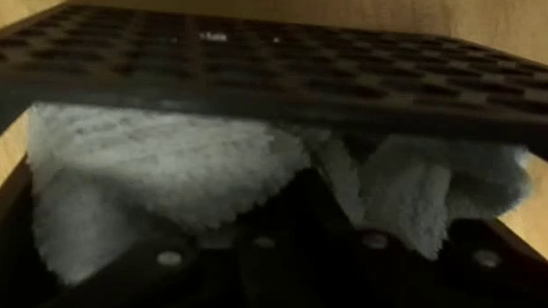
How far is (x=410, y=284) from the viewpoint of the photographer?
11.5 cm

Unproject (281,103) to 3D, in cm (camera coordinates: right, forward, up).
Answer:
(0.1, 10.5, 0.8)

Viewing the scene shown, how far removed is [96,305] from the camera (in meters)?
0.105

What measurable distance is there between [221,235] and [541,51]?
15.1cm

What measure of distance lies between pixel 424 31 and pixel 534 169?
65 mm

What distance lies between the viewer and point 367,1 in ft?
0.752

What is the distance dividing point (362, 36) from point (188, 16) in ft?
0.180

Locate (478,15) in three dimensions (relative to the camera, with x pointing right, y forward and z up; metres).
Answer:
(0.067, 0.236, 0.046)

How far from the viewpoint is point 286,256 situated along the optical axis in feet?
0.407

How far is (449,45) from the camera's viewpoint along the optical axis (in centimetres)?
21.0

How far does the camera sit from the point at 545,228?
0.863 feet

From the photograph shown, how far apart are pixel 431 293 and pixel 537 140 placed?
0.028 metres

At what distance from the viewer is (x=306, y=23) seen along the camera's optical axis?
0.747 ft

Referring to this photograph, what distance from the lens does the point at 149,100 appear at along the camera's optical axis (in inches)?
3.91

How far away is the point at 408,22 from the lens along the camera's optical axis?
9.19 inches

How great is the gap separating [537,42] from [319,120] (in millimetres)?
161

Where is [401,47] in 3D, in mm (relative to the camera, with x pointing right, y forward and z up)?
(34, 190, 29)
